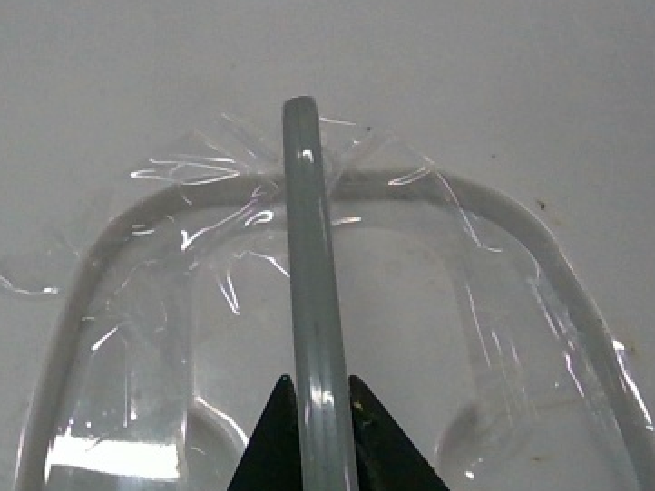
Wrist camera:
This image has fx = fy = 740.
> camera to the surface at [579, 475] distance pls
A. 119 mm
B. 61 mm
A
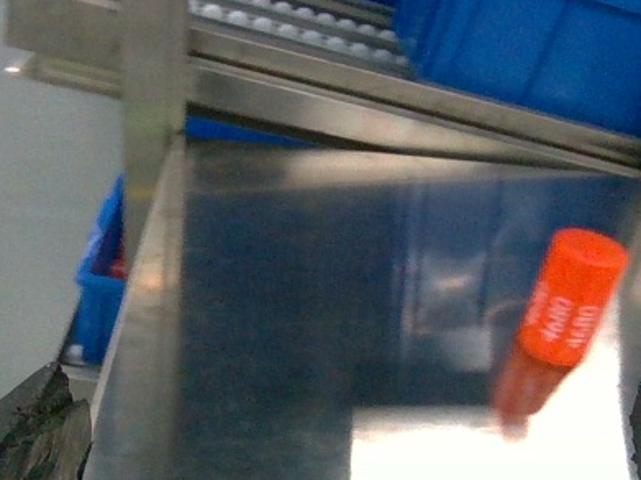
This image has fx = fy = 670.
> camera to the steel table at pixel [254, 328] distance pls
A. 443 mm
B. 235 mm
A
